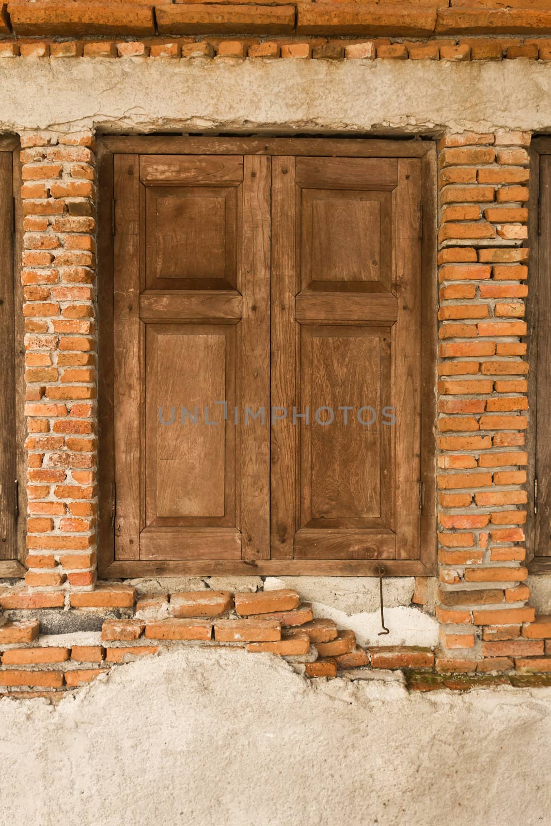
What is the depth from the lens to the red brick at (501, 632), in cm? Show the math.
Edge pixels: (482, 634), (520, 631)
True span parallel to the image plane ≈ 17.8 cm
Apparent span = √((520 − 482)² + (634 − 631)²) = 38 px
Focal length ≈ 570 px
Distance = focal length × true span ÷ apparent span = 570 × 17.8 ÷ 38 = 267.0 cm
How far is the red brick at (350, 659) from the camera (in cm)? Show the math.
Edge pixels: (336, 661), (367, 654)
True span parallel to the image plane ≈ 15.1 cm
Apparent span = √((367 − 336)² + (661 − 654)²) = 32 px
Distance = focal length × true span ÷ apparent span = 570 × 15.1 ÷ 32 = 269.0 cm
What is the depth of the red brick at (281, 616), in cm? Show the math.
Edge pixels: (250, 618), (311, 604)
True span parallel to the image plane ≈ 29.0 cm
Apparent span = √((311 − 250)² + (618 − 604)²) = 63 px
Distance = focal length × true span ÷ apparent span = 570 × 29.0 ÷ 63 = 262.4 cm
